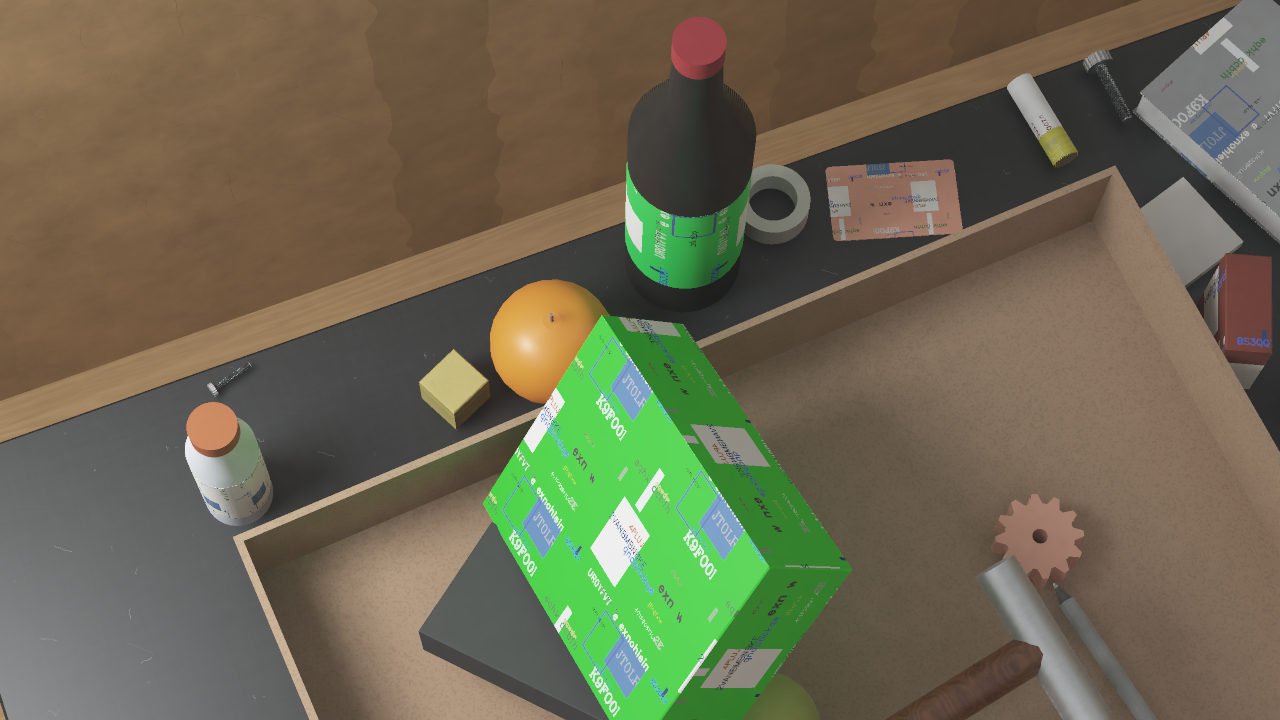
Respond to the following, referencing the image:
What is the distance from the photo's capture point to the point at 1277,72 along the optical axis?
1748mm

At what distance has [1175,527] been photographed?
5.443 feet

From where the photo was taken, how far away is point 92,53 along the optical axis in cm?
186.0

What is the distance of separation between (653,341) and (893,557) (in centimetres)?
22.9

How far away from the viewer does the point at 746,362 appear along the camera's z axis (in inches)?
66.29

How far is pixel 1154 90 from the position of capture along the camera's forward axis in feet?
5.715

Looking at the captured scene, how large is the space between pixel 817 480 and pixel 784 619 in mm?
221

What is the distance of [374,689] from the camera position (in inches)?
63.51

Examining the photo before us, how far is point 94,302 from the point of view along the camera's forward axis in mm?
2221

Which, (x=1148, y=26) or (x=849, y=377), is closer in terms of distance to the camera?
(x=849, y=377)

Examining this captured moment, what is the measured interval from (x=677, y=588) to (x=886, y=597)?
217 mm

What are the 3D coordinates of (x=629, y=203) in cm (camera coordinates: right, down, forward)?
(-0.6, -9.6, 161.3)

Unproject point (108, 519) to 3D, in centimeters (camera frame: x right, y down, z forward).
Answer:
(-33.4, 10.0, 165.3)

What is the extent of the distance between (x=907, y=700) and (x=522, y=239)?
0.882m

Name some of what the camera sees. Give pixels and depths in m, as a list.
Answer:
- gear (1044, 530): 1.635 m
- bolt (227, 379): 1.681 m

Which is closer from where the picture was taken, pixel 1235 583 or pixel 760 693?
pixel 760 693

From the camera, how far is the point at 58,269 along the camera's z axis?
84.28 inches

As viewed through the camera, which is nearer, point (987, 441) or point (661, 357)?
point (661, 357)
